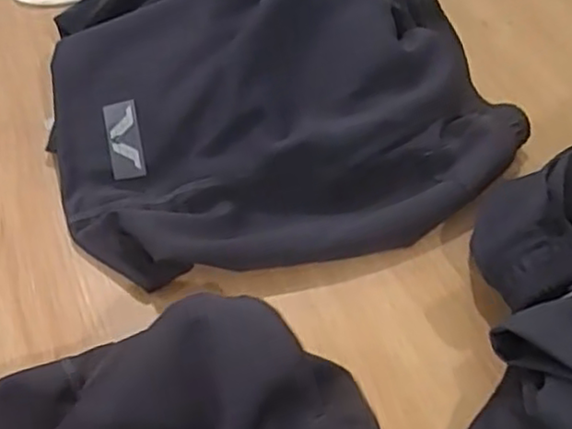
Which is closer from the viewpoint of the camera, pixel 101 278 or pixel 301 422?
pixel 301 422

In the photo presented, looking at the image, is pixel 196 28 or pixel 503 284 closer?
pixel 503 284

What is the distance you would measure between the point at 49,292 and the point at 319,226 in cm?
19.5

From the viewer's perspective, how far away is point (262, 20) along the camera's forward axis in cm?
50.0

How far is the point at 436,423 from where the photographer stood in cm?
43.4

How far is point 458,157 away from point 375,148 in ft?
0.240

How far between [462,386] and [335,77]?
0.237 meters

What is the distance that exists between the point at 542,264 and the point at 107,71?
0.340m

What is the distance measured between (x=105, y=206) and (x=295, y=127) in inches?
6.05

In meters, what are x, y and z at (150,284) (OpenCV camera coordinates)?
(-0.092, 0.048, 0.455)

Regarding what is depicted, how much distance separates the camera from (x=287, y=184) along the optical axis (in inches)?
19.45

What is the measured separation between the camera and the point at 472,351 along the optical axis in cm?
46.0

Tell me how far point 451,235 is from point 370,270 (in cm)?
7.1

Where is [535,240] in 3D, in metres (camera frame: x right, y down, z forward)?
(0.165, 0.017, 0.452)

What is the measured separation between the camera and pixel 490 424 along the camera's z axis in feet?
1.368

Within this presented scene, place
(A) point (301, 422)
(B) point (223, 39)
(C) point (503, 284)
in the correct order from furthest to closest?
(B) point (223, 39)
(C) point (503, 284)
(A) point (301, 422)

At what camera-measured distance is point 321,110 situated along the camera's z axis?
501 millimetres

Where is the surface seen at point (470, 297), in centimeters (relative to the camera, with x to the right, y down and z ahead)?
(13.0, 5.8, 48.1)

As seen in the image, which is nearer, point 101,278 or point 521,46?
point 101,278

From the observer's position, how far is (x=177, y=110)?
1.620ft

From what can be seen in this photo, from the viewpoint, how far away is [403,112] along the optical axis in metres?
0.513

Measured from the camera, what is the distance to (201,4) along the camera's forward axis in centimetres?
50.8

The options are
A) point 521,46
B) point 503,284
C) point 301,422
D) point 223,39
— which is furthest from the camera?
point 521,46
